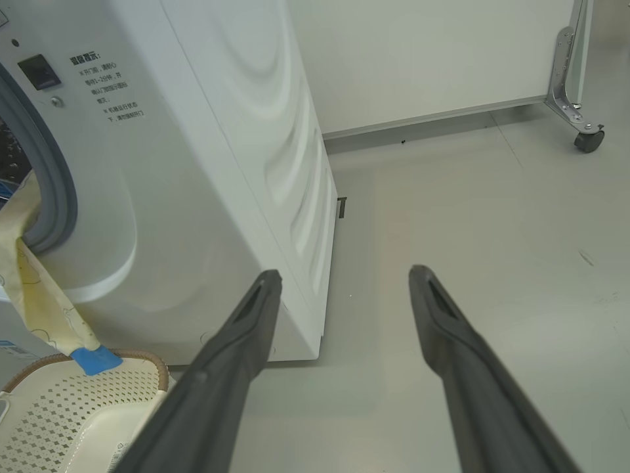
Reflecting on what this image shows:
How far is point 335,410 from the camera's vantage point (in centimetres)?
46.4

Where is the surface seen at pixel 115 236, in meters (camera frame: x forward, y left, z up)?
(0.371, 0.217, 0.000)

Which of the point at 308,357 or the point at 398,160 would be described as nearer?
the point at 308,357

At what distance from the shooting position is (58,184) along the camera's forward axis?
1.066ft

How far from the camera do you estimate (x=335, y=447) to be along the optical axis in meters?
0.430

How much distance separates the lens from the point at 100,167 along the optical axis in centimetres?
30.6

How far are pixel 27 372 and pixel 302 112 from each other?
0.587 meters

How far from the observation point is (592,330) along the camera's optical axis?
438 millimetres

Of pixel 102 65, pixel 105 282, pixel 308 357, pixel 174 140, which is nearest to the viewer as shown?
pixel 102 65

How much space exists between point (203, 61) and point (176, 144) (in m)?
0.083

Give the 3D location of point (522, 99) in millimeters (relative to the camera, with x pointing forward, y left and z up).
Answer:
(808, -554, 368)

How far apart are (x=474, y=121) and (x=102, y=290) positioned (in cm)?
97.5

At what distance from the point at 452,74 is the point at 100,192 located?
800 millimetres

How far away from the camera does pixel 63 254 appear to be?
0.414 meters

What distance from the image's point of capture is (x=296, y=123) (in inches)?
20.75

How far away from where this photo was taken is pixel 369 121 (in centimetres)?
87.1

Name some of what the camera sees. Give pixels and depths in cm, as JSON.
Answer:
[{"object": "washing machine", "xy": [223, 165], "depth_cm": 29.7}, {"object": "caster", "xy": [586, 140], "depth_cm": 69.0}]

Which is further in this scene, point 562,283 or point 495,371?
point 562,283
